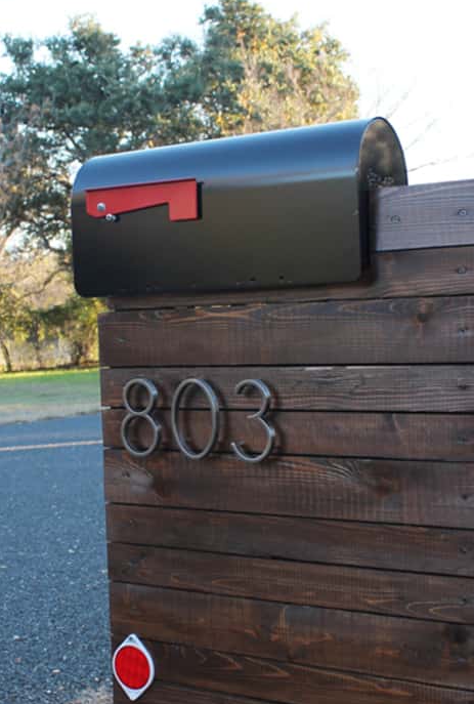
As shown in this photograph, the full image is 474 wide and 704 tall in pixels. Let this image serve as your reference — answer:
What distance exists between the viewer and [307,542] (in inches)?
73.1

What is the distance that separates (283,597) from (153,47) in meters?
27.3

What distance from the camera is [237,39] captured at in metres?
26.7

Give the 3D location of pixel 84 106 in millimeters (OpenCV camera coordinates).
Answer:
(-4336, -6949, 25906)

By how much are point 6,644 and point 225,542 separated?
237 centimetres

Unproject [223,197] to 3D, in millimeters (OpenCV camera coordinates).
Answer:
(-28, -311, 1848)

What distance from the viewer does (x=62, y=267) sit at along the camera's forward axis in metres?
28.6

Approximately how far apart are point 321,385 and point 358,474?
0.19 meters

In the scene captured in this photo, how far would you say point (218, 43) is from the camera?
26822 millimetres

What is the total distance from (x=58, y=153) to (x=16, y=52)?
122 inches

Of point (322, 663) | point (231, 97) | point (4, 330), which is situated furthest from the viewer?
point (4, 330)

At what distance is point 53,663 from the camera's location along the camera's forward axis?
366 cm

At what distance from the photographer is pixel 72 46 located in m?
26.9

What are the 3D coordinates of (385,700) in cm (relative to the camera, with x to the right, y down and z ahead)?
(30, 69, 178)

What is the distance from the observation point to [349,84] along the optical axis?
25.3m

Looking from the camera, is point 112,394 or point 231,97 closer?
point 112,394

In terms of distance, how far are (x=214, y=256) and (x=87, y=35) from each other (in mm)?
26671

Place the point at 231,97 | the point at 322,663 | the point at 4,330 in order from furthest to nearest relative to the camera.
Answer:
the point at 4,330
the point at 231,97
the point at 322,663

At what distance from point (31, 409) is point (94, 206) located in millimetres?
13412

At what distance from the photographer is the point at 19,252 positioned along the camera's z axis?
1114 inches

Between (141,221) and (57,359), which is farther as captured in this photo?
(57,359)

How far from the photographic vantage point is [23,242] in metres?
28.1
